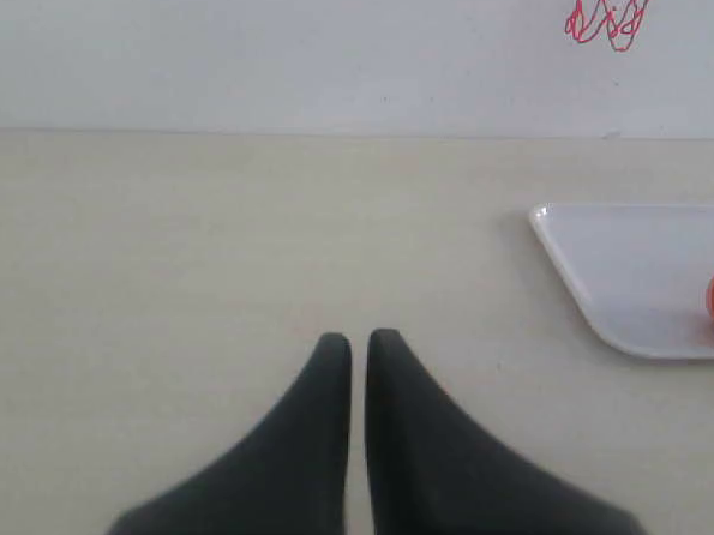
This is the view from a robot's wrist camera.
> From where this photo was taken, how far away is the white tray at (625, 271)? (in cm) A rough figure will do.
47
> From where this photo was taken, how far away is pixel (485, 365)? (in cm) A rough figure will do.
39
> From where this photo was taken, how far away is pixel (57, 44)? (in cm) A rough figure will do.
61
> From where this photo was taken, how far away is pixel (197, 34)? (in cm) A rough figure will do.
61
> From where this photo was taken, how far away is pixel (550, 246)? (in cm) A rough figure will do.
49
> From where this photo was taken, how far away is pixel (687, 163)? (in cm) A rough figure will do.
66
